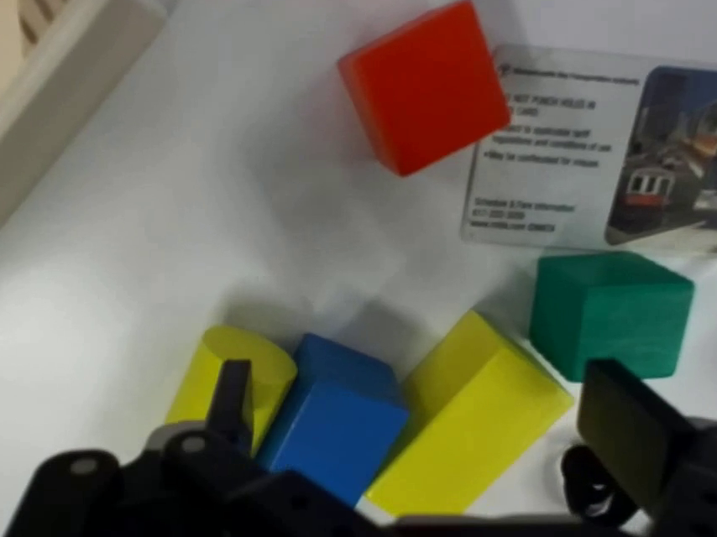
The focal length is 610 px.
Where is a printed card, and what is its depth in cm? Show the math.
Pixel: (542, 153)
Endpoints: (614, 249), (632, 55)
Span in pixels = √((632 − 614)² + (249 − 55)²) = 195 px
True span ≈ 5.4 cm
Depth = focal length × true span ÷ span in pixels = 610 × 5.4 ÷ 195 = 16.9 cm
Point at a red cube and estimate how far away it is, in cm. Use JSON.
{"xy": [433, 95], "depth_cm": 13.8}
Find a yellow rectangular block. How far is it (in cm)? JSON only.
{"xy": [475, 422], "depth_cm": 16.9}
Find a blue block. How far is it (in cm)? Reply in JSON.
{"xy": [341, 422], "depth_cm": 16.3}
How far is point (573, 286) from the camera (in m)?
0.167
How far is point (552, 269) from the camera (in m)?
0.179
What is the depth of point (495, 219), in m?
0.179
